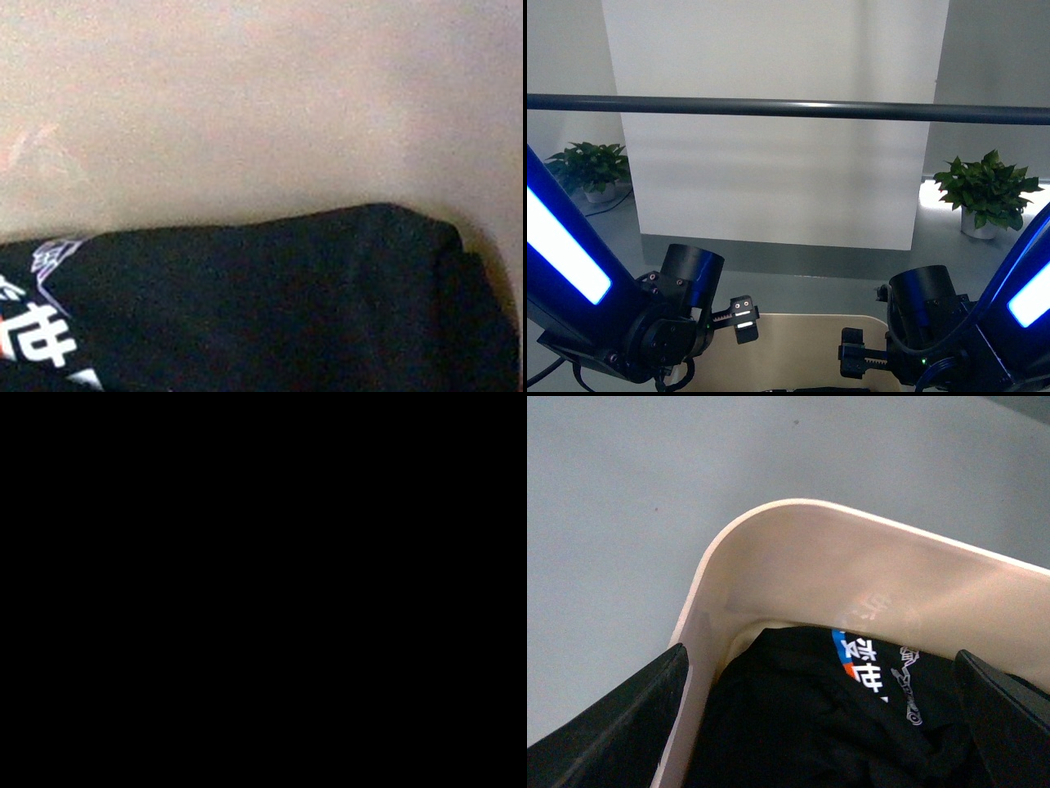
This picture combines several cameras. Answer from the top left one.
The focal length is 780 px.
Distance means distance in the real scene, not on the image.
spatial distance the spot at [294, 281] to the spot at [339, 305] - 0.019 m.
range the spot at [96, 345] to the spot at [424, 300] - 0.119 m.
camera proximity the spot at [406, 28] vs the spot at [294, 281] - The spot at [406, 28].
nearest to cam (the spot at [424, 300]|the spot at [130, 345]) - The spot at [424, 300].
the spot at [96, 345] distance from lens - 0.278 m.
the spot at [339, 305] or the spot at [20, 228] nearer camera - The spot at [339, 305].
